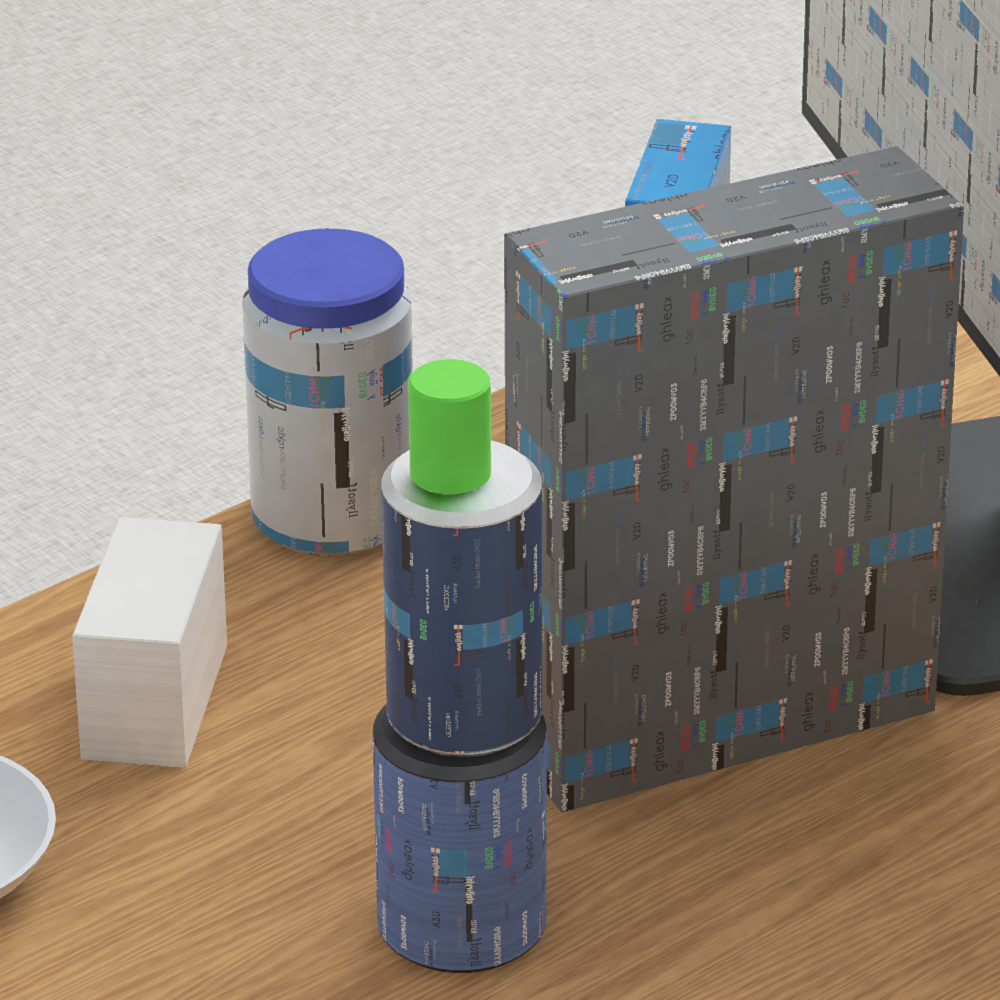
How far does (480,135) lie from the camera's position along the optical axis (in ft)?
13.019

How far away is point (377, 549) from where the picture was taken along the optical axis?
219.9cm

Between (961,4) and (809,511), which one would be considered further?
(961,4)

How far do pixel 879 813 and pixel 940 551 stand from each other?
0.123m

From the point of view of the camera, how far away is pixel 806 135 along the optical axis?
13.008 feet

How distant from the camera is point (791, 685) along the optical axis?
203.4 centimetres

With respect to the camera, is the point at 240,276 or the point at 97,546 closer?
the point at 97,546

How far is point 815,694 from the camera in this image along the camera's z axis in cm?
204.3

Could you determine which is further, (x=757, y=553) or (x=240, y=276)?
(x=240, y=276)

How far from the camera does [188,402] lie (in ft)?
11.764

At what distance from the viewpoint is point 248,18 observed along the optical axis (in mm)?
4167

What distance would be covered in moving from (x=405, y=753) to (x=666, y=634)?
0.563ft

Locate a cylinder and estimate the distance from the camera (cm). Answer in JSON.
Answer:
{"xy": [449, 426], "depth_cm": 179.1}

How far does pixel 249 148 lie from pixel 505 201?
0.815ft

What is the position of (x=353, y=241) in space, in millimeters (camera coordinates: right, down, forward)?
(-71, -126, 2164)

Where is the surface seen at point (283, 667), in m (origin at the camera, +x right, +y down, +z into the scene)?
(-0.103, 0.080, 2.114)

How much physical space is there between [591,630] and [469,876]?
0.464ft

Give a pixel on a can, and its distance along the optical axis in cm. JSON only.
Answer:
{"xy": [460, 851], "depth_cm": 187.8}

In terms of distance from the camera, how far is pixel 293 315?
2.120 meters
